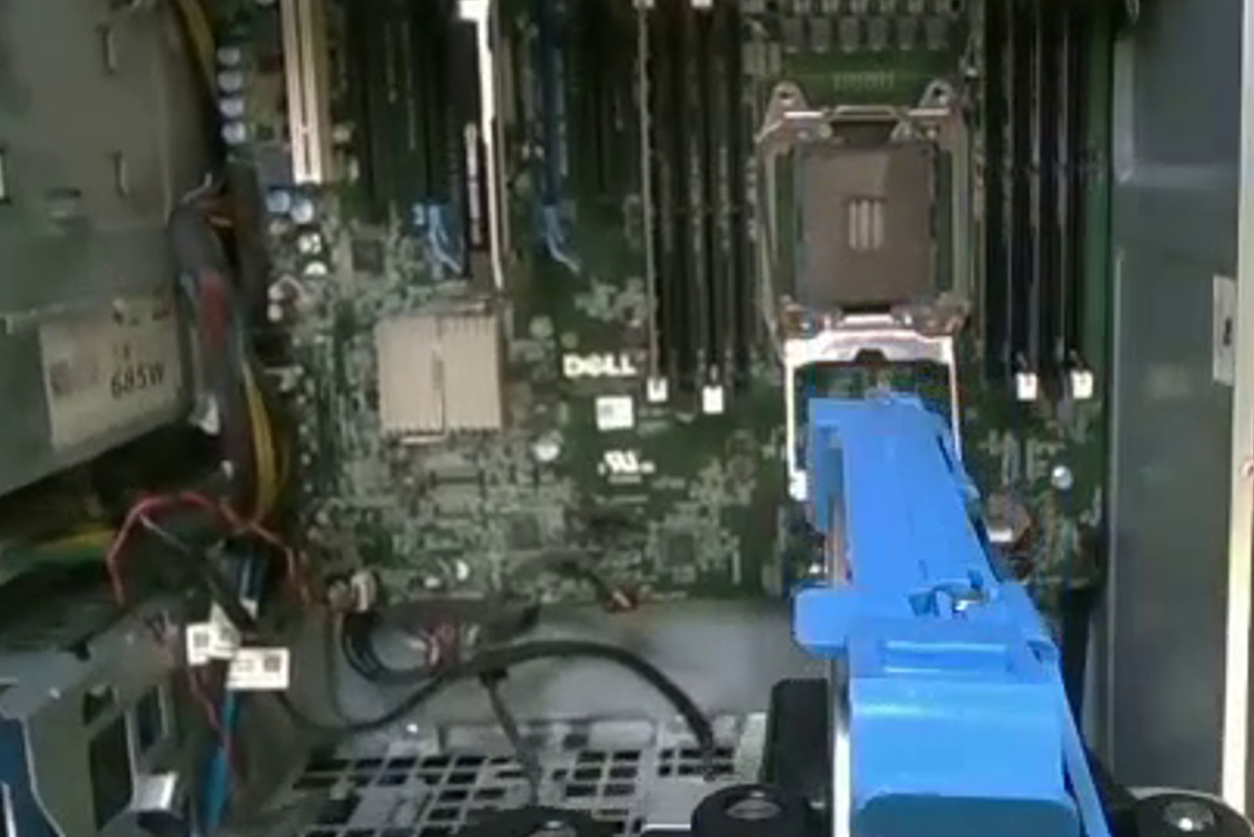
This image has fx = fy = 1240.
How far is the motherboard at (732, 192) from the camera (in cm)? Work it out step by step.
Actual size ~ 30.7 cm
Edges: (267, 221), (1102, 170)
Size in the image = sqrt((1102 - 267)**2 + (221 - 170)**2) = 837 px
Depth = focal length * actual size / size in the image = 1240 * 30.7 / 837 = 45.5 cm
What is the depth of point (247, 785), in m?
0.43
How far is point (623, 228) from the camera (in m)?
0.46
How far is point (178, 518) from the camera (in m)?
0.40
